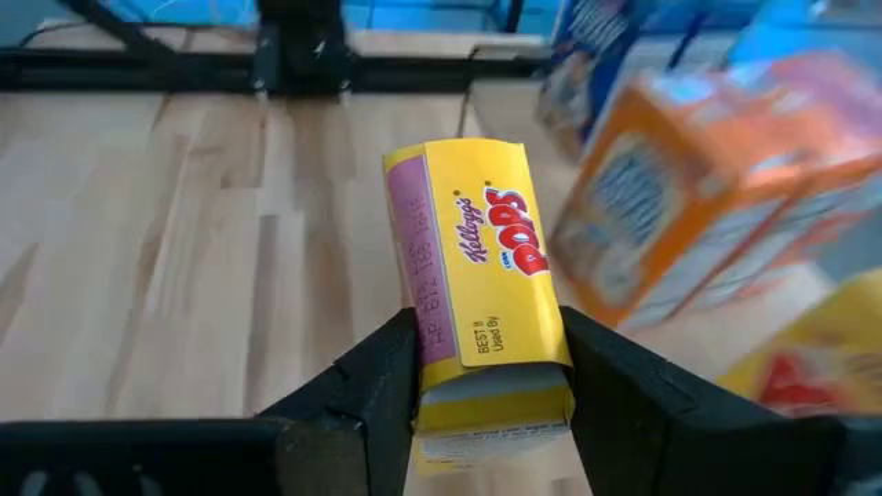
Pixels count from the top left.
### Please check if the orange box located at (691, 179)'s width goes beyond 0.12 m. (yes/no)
No.

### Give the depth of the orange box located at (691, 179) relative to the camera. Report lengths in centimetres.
Approximately 17.6 cm.

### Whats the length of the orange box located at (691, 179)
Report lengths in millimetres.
Approximately 123 mm.

